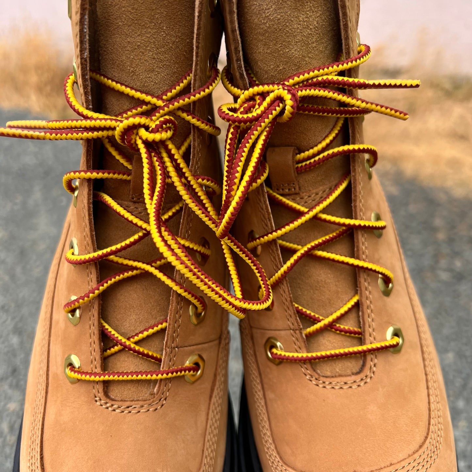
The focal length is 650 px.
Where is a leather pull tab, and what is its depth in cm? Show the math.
Pixel: (283, 169)
Opposite edges: (279, 147), (287, 194)
Size in pixels = √((287 - 279)² + (194 - 147)²) = 48 px
Real size ≈ 2.4 cm
Distance = focal length · real size / size in pixels = 650 · 2.4 / 48 = 32.5 cm
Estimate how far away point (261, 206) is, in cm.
32.7
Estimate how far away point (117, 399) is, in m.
0.310
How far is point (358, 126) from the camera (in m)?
0.329
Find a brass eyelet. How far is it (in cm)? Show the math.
Pixel: (74, 313)
Opposite edges: (73, 295), (75, 325)
Size in pixels = √((75 - 73)² + (325 - 295)²) = 30 px
Real size ≈ 1.5 cm
Distance = focal length · real size / size in pixels = 650 · 1.5 / 30 = 32.5 cm
